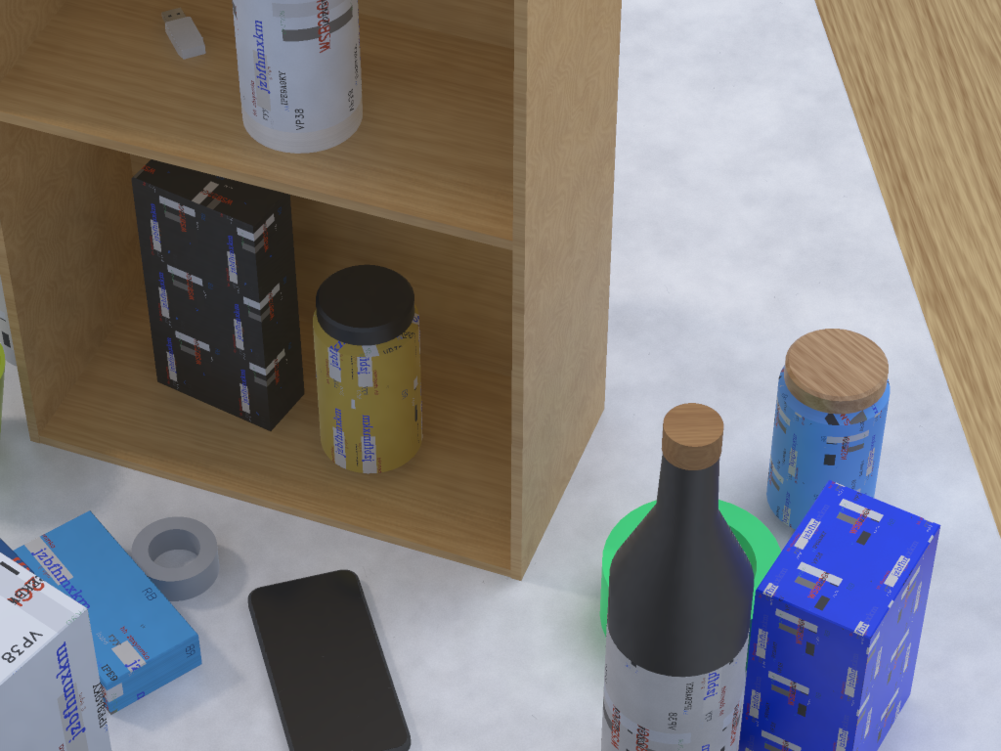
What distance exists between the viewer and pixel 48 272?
164.8 centimetres

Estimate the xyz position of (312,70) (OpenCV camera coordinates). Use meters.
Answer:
(-0.103, -0.166, 1.436)

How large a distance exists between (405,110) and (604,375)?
0.277 m

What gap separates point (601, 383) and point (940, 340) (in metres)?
1.407

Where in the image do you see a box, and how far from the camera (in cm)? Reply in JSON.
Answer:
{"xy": [118, 609], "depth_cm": 156.6}

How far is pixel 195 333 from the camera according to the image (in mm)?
1674

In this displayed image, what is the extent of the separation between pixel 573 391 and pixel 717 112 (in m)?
0.392

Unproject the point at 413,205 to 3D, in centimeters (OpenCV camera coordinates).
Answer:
(-4.7, -9.3, 144.5)

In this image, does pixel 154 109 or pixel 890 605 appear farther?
pixel 154 109

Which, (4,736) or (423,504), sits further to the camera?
(423,504)

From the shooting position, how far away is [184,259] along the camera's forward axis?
163.0 centimetres

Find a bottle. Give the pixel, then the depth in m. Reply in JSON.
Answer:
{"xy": [678, 606], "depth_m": 1.346}

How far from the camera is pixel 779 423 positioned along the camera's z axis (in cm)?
160.1

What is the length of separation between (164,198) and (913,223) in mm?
1725

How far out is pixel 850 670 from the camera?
141.8cm

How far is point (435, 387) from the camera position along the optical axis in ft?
5.671

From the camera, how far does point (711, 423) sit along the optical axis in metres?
1.298

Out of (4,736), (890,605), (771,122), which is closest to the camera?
(4,736)

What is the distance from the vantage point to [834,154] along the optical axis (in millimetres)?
1906
